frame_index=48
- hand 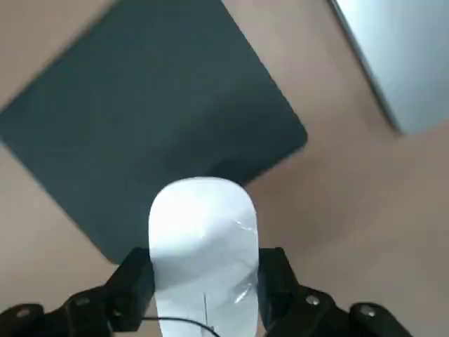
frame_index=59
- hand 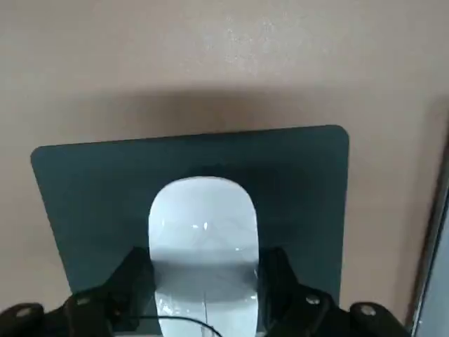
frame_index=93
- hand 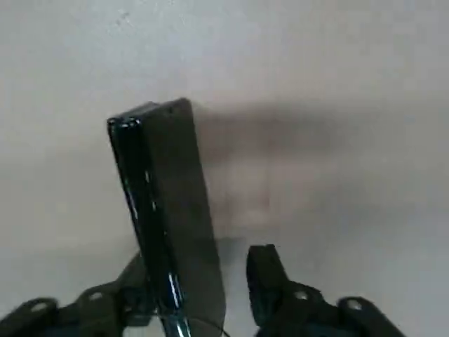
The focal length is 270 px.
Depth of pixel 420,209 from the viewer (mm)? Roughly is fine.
172 mm.
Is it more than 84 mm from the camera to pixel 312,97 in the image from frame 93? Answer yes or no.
Yes.
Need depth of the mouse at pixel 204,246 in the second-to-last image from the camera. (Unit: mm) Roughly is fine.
130 mm.
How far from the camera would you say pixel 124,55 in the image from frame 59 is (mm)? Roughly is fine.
158 mm.
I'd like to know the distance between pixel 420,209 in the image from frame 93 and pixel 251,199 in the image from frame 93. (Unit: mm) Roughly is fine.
108 mm.
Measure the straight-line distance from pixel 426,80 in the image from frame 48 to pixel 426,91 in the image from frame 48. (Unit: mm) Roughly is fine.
7 mm.
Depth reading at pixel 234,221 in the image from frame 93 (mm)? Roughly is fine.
178 mm.
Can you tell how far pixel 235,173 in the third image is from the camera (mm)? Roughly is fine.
167 mm.
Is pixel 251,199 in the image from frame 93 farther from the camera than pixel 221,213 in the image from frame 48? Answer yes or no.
Yes.
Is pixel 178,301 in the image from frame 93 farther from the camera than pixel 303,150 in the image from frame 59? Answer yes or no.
No.
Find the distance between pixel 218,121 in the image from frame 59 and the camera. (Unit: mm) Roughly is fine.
168 mm.
